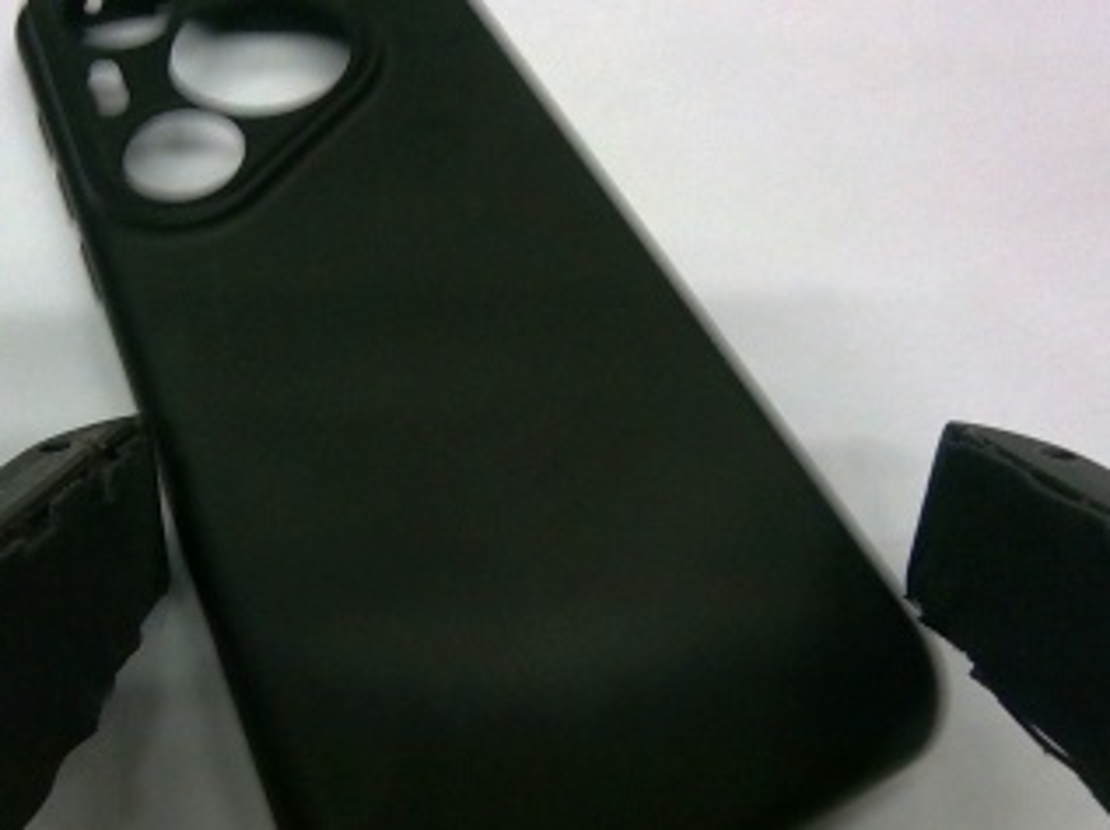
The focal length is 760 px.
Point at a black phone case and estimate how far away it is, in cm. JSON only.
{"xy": [460, 436], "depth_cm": 9.8}
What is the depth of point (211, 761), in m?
0.088
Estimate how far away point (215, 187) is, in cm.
11.3
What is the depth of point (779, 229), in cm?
12.9
